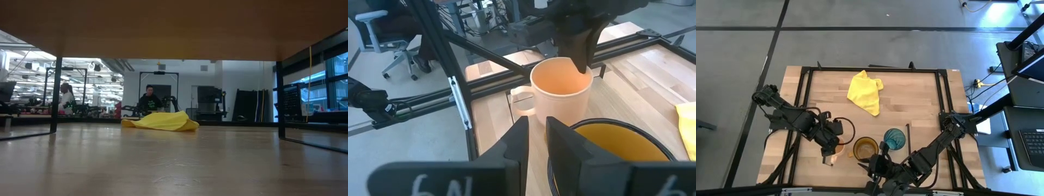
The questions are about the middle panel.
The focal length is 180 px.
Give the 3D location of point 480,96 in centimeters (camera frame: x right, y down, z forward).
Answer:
(-13.8, -0.4, 58.6)

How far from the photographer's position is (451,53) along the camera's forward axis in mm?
456

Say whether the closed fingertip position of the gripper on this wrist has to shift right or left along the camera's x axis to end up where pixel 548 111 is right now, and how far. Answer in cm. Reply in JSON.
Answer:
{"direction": "right", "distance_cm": 2.9}

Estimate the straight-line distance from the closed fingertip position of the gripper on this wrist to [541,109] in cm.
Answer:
16.5

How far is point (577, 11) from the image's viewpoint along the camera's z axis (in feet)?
0.692

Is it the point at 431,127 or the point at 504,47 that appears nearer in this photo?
the point at 431,127

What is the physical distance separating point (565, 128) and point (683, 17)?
348.7cm

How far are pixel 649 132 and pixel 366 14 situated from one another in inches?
88.33

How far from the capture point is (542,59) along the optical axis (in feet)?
2.255

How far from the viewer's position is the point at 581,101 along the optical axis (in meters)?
0.250

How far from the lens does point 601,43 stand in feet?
2.271

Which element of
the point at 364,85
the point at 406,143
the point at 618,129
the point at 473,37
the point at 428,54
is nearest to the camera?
the point at 618,129

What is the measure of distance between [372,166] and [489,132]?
1435 millimetres

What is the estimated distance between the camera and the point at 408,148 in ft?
4.711

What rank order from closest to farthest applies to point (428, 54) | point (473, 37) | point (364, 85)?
point (364, 85) → point (428, 54) → point (473, 37)

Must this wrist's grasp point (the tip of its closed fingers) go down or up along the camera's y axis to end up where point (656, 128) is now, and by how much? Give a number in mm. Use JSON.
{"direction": "down", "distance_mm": 57}

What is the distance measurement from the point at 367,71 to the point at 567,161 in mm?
3125

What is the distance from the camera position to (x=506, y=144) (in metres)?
0.070

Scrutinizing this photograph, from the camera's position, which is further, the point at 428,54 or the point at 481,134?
the point at 428,54

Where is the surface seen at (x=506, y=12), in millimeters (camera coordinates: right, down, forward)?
(-221, -1237, 2556)

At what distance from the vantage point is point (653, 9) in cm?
275.3

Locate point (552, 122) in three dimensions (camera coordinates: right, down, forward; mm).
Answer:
(17, 14, 97)

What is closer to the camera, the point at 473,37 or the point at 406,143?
the point at 406,143

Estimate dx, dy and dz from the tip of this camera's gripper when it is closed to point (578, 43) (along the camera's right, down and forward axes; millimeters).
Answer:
(63, -90, 122)

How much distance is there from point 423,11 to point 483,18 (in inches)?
105.32

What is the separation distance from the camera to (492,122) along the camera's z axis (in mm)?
513

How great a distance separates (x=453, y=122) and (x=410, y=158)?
416mm
